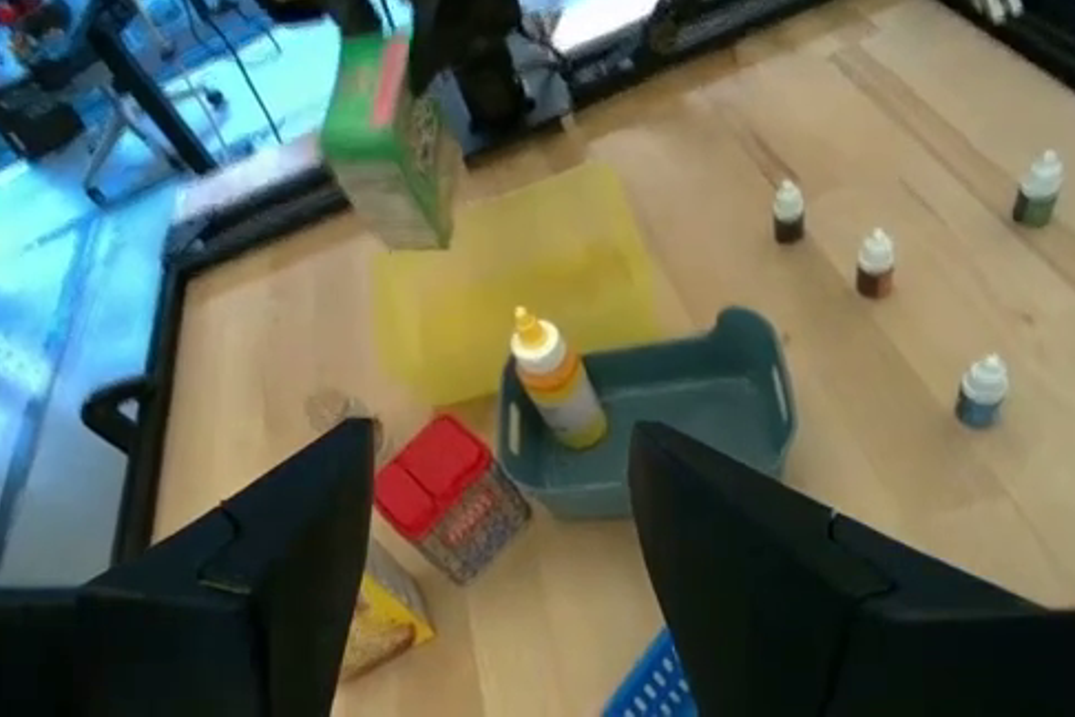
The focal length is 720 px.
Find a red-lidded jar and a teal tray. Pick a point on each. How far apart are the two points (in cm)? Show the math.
Red-lidded jar: at (450, 499), depth ≈ 37.6 cm
Teal tray: at (704, 383), depth ≈ 43.9 cm
Gap across the image ≈ 16.7 cm
Depth gap = 43.9 - 37.6 = 6.3 cm
Total distance = √(gap across the image² + depth gap²) = √(16.7² + 6.3²) = 17.8 cm
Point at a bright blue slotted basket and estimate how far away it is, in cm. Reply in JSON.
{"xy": [655, 676], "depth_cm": 31.6}
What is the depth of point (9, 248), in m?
3.07
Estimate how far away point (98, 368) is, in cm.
226.0
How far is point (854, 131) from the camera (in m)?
0.52
